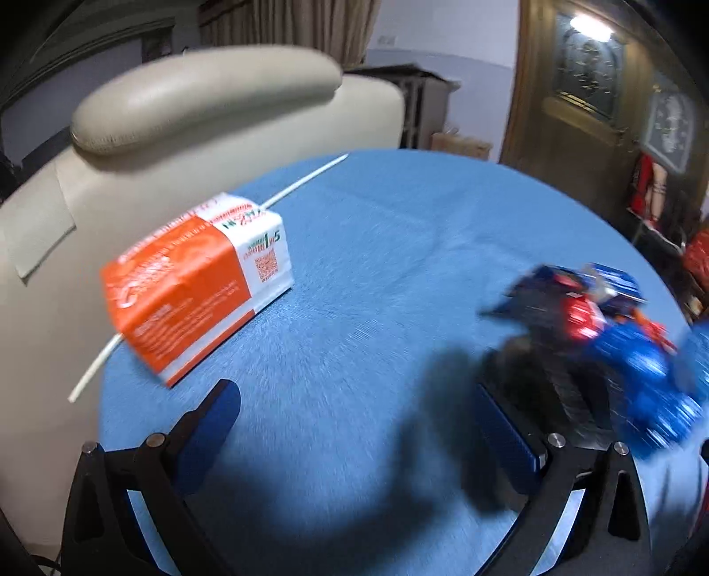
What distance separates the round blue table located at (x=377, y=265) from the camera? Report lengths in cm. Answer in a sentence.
The round blue table located at (x=377, y=265) is at a depth of 24.6 cm.

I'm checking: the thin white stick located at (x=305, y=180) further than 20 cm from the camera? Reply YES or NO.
YES

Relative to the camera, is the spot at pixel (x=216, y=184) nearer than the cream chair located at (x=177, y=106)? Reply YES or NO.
NO

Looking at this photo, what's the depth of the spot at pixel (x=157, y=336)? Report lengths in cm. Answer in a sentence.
From where the picture was taken, the spot at pixel (x=157, y=336) is about 12.8 cm away.

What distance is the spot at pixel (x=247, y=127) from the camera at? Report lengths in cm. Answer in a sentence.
From where the picture was taken, the spot at pixel (x=247, y=127) is about 35.5 cm away.

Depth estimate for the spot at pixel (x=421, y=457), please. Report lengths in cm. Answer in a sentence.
The distance between the lens and the spot at pixel (x=421, y=457) is 13.2 cm.

